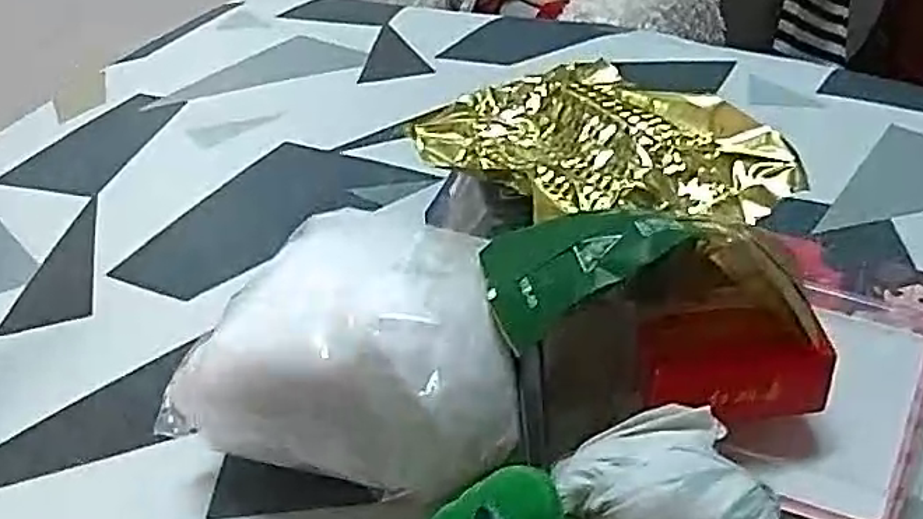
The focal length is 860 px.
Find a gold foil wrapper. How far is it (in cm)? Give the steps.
Location: (576, 136)
Endpoints: (410, 136), (789, 144)
Span in pixels = √((789 − 410)² + (144 − 136)²) = 379 px
Actual span ≈ 14.5 cm
Depth = focal length × actual span ÷ span in pixels = 860 × 14.5 ÷ 379 = 32.9 cm
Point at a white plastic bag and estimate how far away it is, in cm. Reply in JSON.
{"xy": [358, 363], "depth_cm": 22.2}
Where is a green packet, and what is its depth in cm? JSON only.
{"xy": [546, 267], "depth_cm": 24.1}
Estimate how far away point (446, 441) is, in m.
0.23
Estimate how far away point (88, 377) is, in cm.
31.0
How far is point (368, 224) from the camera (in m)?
0.27
